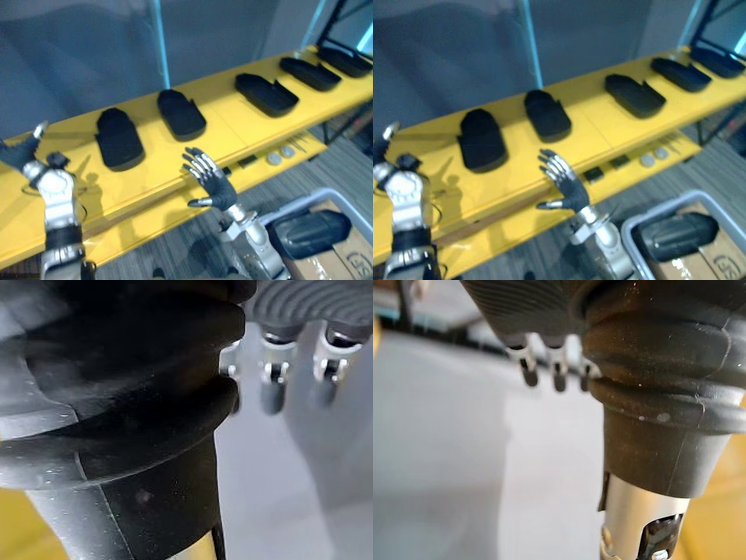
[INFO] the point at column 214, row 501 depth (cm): 8.6
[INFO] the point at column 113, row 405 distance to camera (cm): 6.3
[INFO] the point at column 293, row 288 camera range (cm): 8.5
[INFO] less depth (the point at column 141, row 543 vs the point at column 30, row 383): point at column 30, row 383
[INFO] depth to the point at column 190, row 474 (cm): 7.6
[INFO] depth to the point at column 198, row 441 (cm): 6.9
